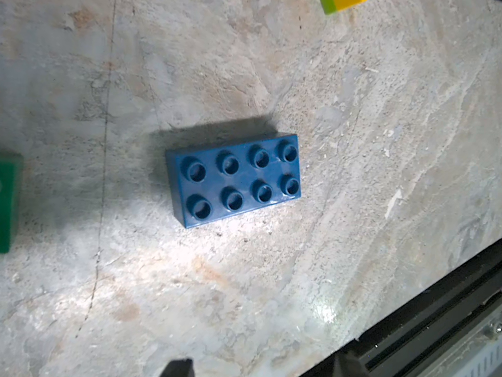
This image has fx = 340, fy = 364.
Query: So if the arm pushes the gripper 13 cm forward, do the fingertips end up past the blue brick at x=225, y=181 or not? Return a boolean.
Result: true
Query: Does the blue brick at x=225, y=181 sit right of your fingertips? Return a boolean.
Result: false
